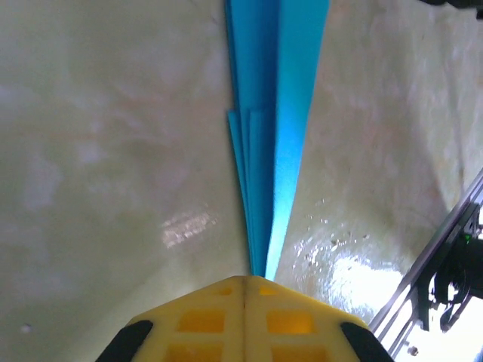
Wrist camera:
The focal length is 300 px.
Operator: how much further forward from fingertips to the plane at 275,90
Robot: roughly 6.0 centimetres
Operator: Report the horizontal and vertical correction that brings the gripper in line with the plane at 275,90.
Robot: right by 1.2 centimetres and up by 4.4 centimetres
